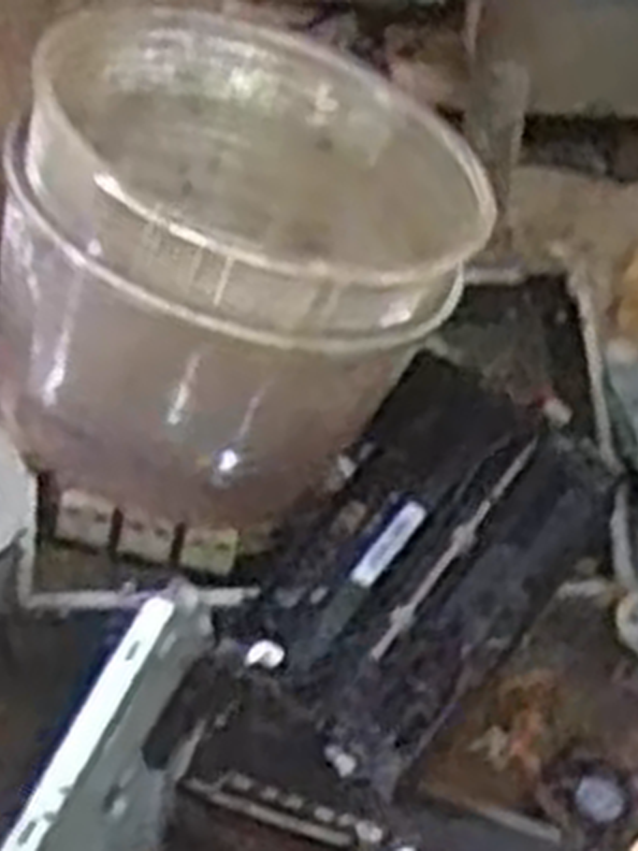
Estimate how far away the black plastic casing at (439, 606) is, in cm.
106.4
